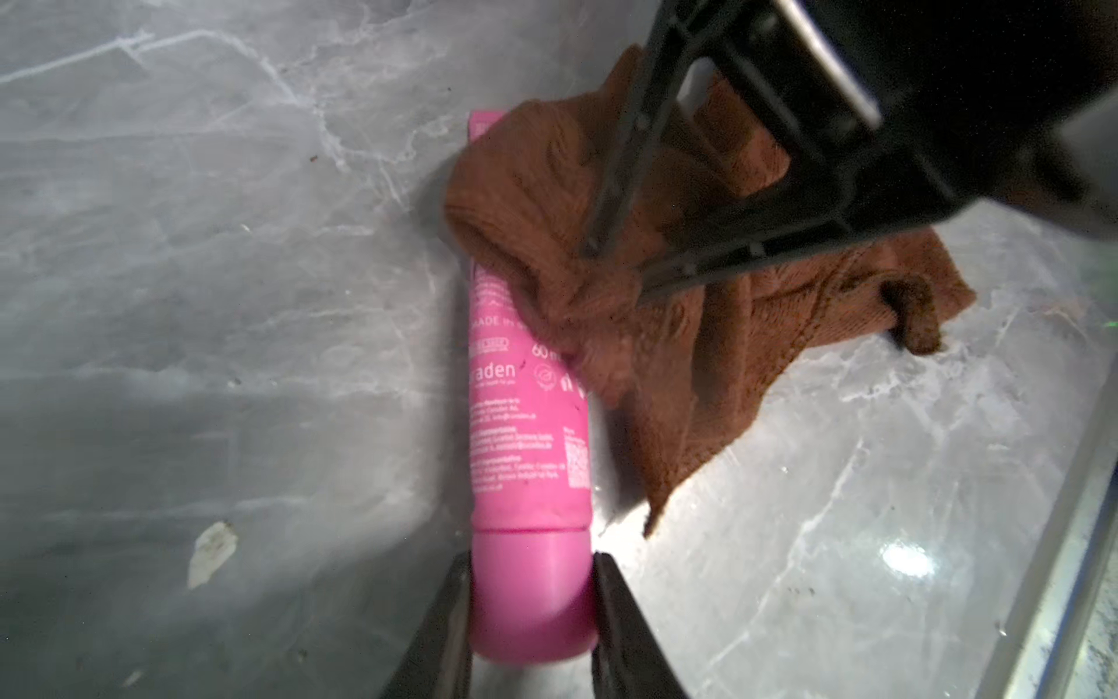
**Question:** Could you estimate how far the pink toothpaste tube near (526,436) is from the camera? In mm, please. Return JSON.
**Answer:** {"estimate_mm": 92}

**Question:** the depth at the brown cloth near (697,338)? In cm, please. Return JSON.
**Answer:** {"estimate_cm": 11.3}

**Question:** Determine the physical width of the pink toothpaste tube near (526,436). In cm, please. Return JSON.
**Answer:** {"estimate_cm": 2.9}

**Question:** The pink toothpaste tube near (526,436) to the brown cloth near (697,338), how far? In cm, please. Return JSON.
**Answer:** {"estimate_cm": 5.8}

